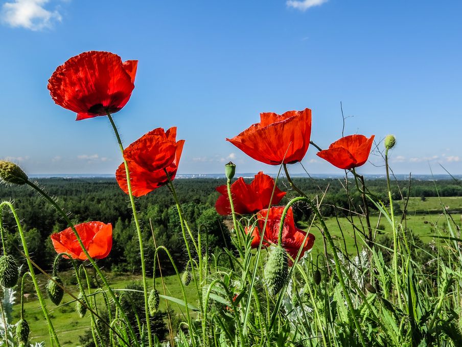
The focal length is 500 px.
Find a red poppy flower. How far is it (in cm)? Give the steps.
Position in the image: (93, 83)
Endpoints: (50, 91), (134, 76)
Size in the image = √((134 − 50)² + (91 − 76)²) = 85 px
Actual size ≈ 7.5 cm
Distance = focal length × actual size / size in the image = 500 × 7.5 / 85 = 44.1 cm
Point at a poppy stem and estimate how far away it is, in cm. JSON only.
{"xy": [139, 243], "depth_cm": 37.9}
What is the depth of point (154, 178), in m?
0.47
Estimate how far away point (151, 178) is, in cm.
46.8
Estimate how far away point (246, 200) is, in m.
0.50
